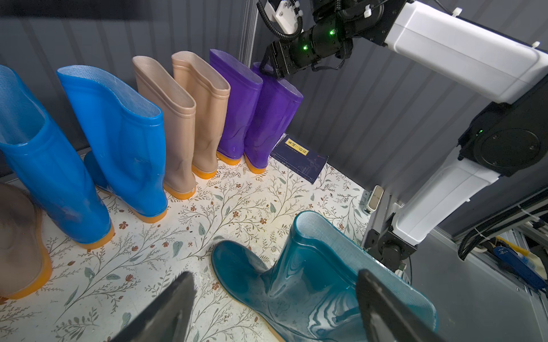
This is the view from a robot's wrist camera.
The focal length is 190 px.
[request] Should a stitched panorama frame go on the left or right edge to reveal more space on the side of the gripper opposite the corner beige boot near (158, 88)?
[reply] right
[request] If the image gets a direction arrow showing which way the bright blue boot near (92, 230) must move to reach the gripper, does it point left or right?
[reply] right
